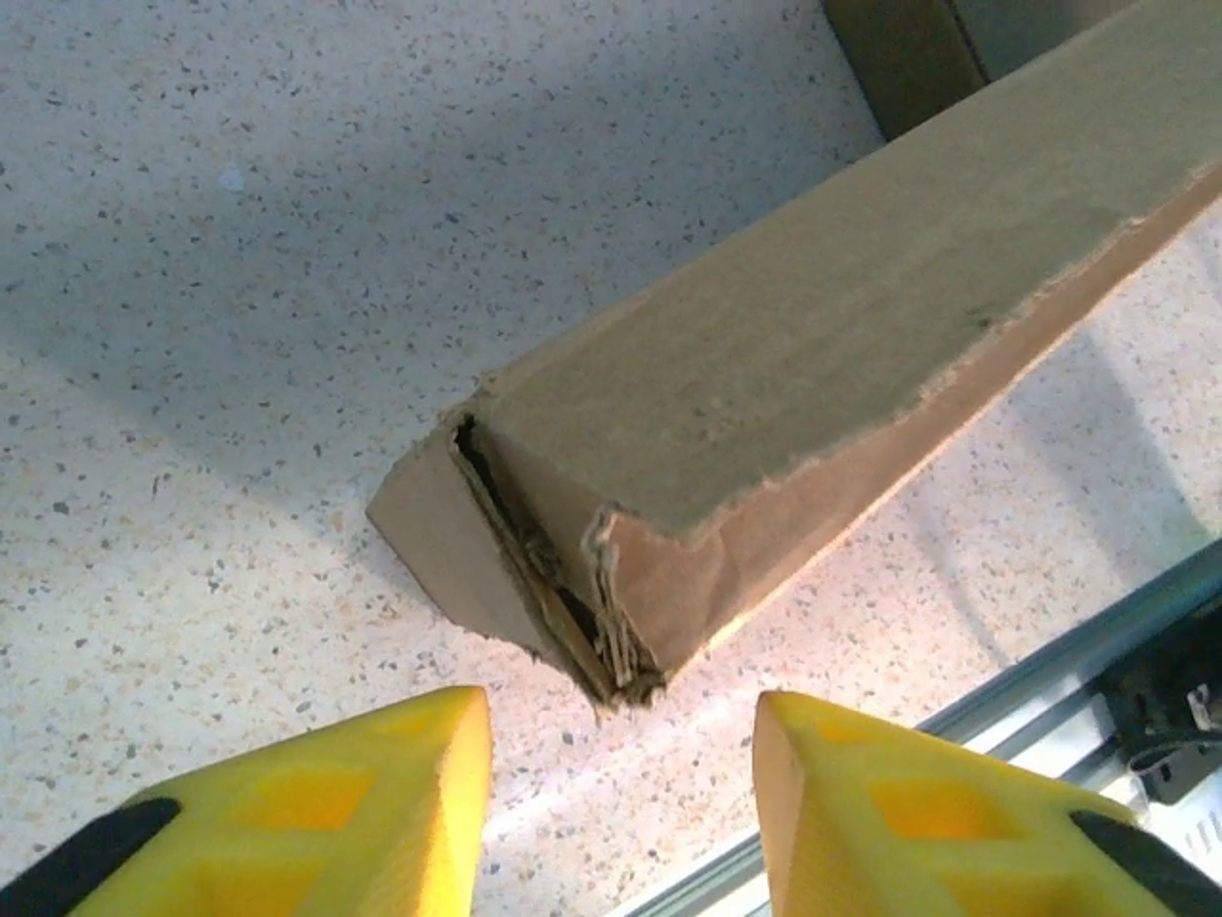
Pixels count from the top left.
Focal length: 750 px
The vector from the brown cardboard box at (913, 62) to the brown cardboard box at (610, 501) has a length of 13.1in.
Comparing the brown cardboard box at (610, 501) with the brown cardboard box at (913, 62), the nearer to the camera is the brown cardboard box at (610, 501).
